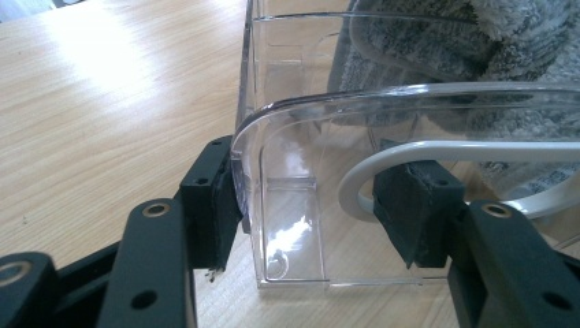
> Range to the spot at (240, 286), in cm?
approximately 17.8 cm
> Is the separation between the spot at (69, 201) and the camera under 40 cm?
yep
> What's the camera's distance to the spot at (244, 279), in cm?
approximately 18.0 cm
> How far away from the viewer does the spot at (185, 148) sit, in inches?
approximately 9.5 in
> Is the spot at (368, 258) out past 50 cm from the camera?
nope
